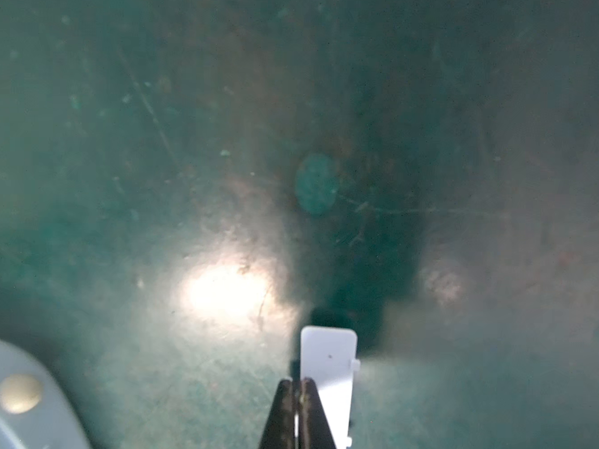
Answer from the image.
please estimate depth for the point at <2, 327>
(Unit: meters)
0.123
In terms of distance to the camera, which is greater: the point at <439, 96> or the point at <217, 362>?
point at <217, 362>
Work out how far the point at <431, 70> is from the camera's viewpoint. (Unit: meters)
0.072
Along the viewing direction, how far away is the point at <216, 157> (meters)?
0.086
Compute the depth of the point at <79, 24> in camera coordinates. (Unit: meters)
0.078
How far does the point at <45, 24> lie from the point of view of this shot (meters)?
0.079
